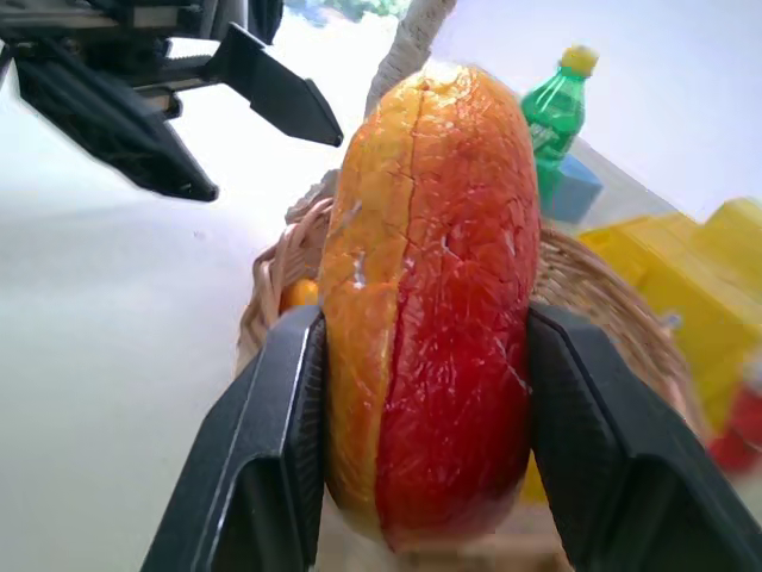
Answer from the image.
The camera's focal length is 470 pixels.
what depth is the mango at 7.4cm
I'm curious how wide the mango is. 3.6cm
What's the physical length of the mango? 9.0cm
